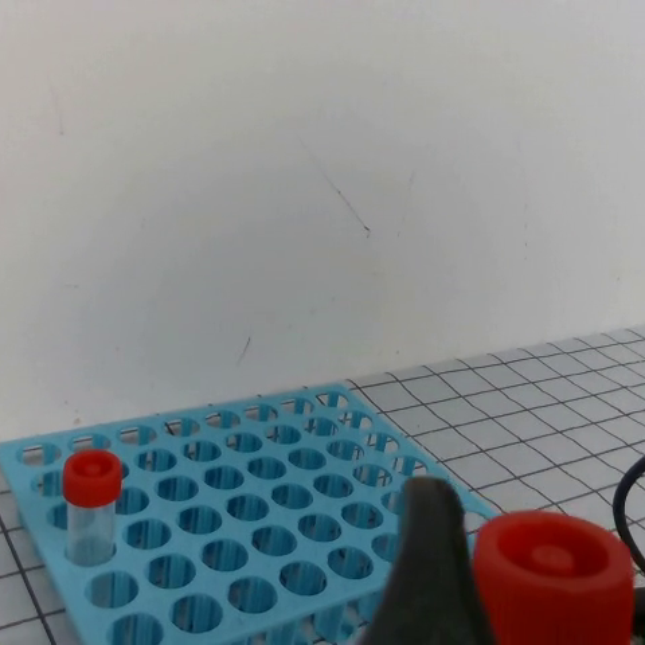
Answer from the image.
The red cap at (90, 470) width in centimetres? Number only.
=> 3.0
